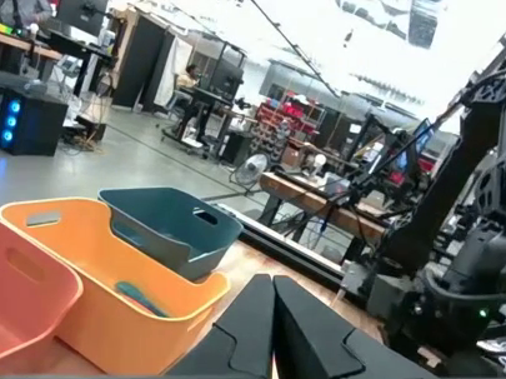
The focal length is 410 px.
Input: What's the spacing between the jaw tips and the orange bin near 133,342, in centimetres?
Output: 23.3 cm
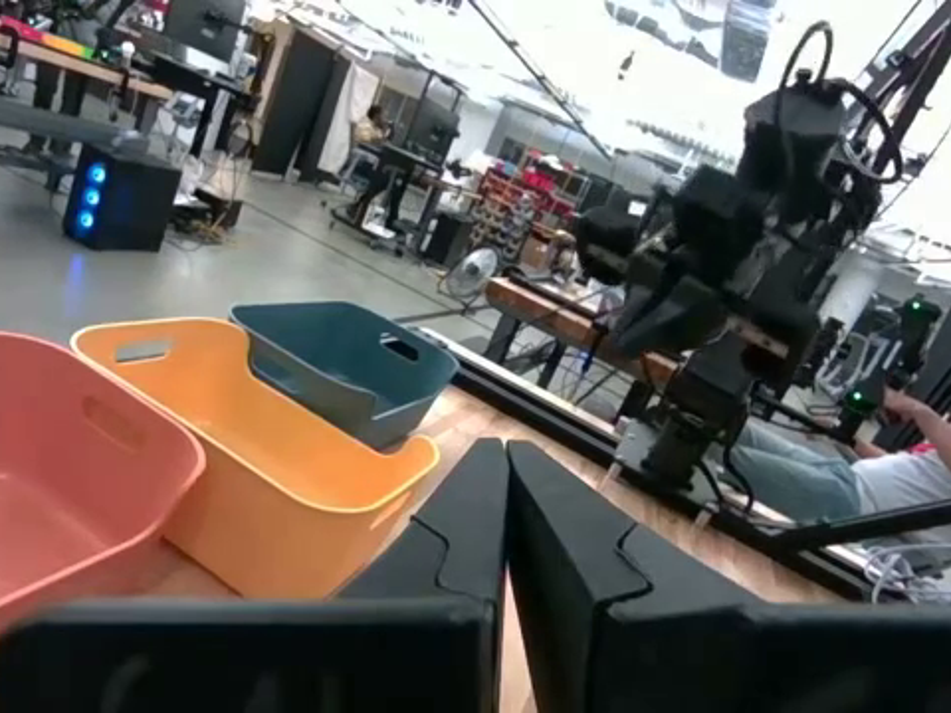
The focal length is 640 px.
Input: What's the spacing between the jaw tips and the orange bin near 288,513, in centimetres?
Output: 21.9 cm
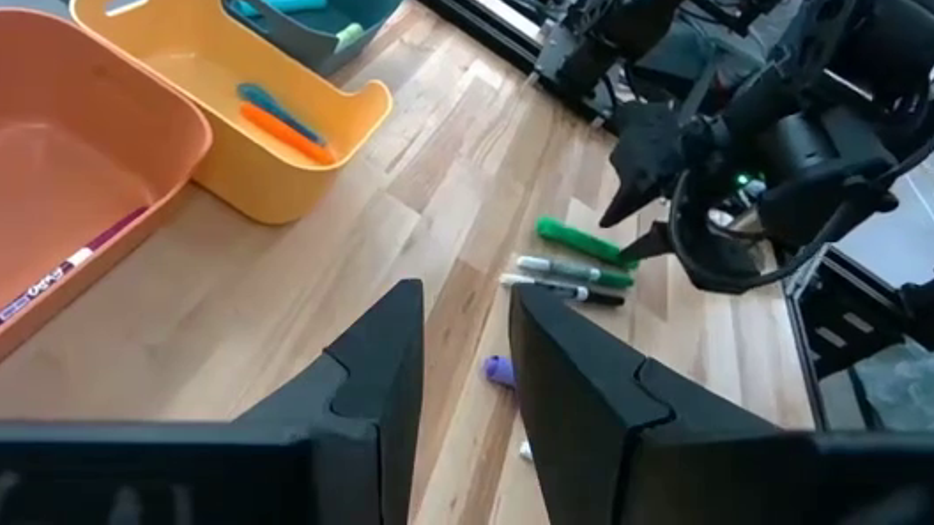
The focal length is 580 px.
Input: What's the spacing between the jaw tips and the orange bin near 25,138, in centimetres?
Output: 37.5 cm
